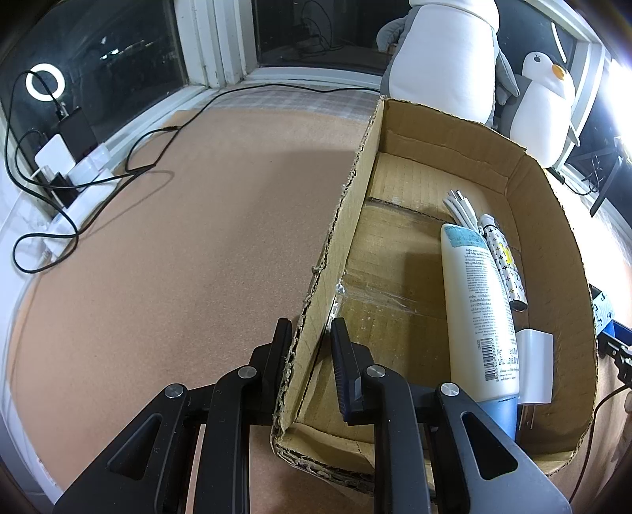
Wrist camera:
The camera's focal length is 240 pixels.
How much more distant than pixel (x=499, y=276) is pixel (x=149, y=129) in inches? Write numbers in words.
seven inches
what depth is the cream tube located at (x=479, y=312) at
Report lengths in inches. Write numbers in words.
four inches
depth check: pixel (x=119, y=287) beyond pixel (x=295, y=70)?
no
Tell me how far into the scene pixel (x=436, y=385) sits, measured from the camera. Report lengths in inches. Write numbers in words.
four inches
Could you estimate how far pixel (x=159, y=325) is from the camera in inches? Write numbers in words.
five inches
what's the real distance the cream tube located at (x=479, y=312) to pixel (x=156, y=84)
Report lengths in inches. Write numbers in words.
twenty-two inches
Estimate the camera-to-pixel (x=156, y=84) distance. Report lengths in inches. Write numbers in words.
twelve inches
